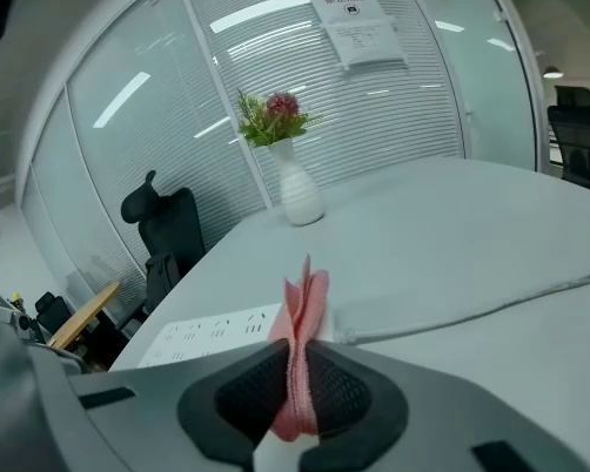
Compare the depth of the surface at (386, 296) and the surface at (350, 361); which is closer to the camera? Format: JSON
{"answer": "surface at (350, 361)"}
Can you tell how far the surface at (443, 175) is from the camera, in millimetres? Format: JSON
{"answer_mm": 413}
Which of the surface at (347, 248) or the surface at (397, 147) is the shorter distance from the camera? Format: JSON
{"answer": "surface at (347, 248)"}
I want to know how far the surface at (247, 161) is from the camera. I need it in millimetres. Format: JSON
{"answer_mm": 815}
